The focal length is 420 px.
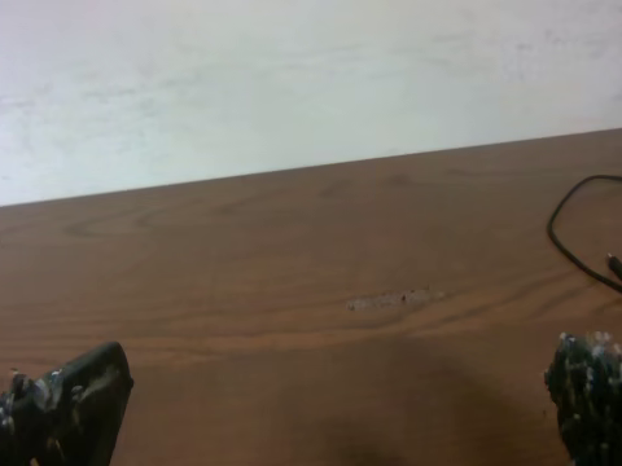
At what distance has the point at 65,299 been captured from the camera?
0.425 m

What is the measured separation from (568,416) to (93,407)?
0.096 meters

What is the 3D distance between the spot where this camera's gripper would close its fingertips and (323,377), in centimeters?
21.4

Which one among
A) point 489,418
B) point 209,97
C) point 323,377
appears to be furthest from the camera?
point 209,97

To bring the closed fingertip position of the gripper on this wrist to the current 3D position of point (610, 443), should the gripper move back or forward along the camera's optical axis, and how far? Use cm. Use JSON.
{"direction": "back", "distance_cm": 2.6}

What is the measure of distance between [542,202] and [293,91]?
33.9 cm

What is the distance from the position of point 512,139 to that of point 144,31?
1.706ft

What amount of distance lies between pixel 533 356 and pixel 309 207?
30.0cm

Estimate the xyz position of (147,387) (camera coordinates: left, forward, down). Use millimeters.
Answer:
(121, 316, 115)

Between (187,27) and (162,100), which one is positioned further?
(162,100)

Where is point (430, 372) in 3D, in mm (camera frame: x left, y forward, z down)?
(-83, 286, 96)

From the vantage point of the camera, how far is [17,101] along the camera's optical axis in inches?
22.66

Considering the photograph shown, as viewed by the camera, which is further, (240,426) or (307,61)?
(307,61)

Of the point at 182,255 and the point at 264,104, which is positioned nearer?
the point at 182,255

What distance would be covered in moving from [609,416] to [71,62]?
2.129 ft

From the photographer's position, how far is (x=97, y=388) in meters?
0.089

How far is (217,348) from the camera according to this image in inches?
13.30

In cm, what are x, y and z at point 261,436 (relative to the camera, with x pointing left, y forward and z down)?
(3.1, 26.7, 12.9)

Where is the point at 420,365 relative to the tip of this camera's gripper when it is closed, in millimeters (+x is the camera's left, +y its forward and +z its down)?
(-73, 198, 59)

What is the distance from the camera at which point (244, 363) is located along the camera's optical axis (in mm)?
320

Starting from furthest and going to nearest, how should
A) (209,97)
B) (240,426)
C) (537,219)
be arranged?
(209,97)
(537,219)
(240,426)

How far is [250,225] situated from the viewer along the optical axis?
19.50 inches

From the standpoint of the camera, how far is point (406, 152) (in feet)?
2.007

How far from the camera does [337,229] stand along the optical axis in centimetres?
45.9

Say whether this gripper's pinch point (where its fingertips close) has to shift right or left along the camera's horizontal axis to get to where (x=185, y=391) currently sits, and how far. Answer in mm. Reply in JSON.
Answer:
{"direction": "left", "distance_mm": 94}

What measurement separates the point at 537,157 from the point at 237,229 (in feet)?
1.298

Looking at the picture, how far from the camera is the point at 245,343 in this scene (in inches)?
13.26
